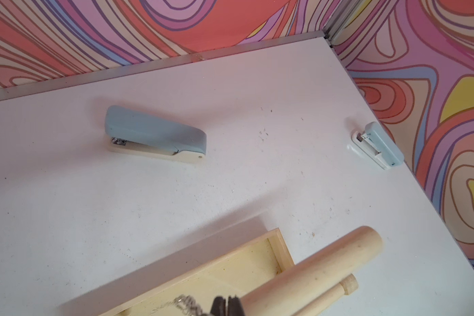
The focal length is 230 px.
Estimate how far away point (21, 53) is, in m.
0.34
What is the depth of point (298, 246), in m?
0.40
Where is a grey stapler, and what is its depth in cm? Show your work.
Position in the image: (142, 134)
Edges: (105, 126), (205, 142)
Span in pixels = √((205 - 105)² + (142 - 126)²) = 101 px
Actual span ≈ 14.3 cm
Depth = focal length × actual span / span in pixels = 230 × 14.3 / 101 = 32.6 cm
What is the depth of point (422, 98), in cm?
52.2
